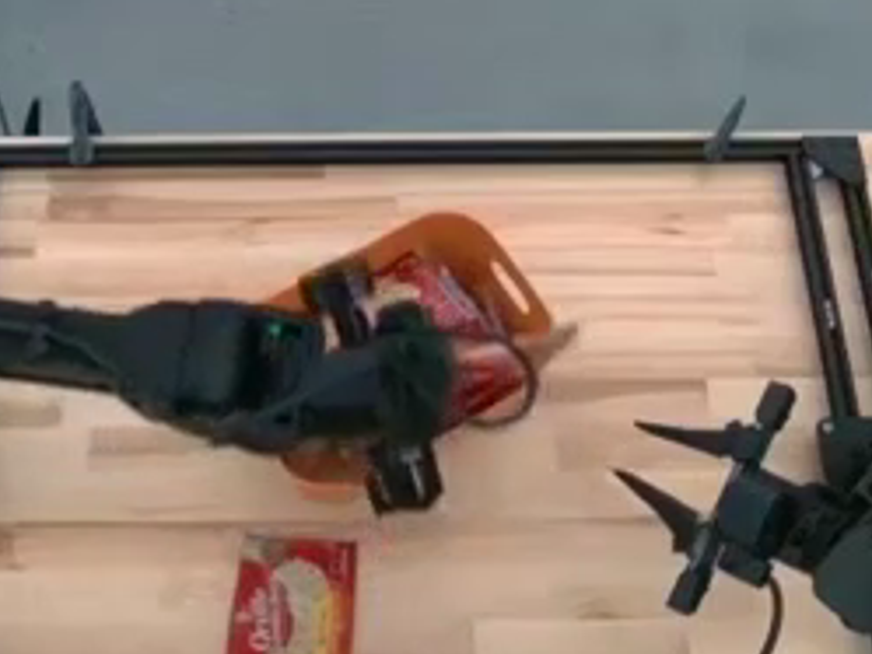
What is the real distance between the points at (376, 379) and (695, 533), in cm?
31.9
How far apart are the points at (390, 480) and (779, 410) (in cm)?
27.8
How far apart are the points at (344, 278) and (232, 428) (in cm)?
17.7
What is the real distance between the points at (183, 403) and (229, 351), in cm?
4.0
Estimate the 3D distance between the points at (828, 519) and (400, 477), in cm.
30.1
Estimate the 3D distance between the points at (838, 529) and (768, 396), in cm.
10.3
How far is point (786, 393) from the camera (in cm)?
78.4
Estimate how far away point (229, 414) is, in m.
0.65
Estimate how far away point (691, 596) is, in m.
0.80
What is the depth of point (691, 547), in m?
0.82
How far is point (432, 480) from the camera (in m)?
0.77
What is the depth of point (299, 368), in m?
0.67
